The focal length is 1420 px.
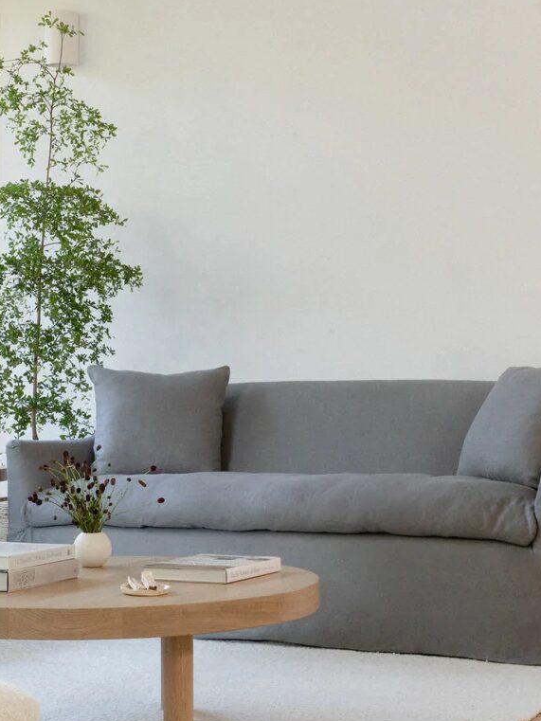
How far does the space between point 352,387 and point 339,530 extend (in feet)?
2.94

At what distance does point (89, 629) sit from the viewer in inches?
118

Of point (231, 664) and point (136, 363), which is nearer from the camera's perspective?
point (231, 664)

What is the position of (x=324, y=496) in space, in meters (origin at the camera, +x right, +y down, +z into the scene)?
(0.17, 0.44, 4.59)

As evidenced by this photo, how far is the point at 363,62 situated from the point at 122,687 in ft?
9.92

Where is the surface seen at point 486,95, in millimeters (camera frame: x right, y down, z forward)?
(861, -1058, 5645)

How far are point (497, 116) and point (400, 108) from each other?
424 millimetres

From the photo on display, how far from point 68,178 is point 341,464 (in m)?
2.11

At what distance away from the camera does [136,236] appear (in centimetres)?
636

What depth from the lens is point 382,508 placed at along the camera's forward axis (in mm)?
4477

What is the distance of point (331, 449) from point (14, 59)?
2626mm

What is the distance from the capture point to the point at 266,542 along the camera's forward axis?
4678 millimetres

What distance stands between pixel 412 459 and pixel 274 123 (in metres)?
1.77

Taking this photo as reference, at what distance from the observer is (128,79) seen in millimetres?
6402

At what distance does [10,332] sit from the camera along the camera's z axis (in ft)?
19.3

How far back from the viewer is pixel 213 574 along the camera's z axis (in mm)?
3339

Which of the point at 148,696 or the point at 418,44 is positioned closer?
the point at 148,696

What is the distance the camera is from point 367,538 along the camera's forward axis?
4533 mm

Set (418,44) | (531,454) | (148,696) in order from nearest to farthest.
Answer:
(148,696) → (531,454) → (418,44)

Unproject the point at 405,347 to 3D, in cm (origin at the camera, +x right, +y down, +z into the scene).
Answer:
(55, -5, 578)

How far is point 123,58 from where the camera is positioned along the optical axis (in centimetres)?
641

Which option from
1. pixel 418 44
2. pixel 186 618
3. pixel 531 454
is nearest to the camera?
pixel 186 618

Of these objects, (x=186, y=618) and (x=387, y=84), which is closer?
(x=186, y=618)
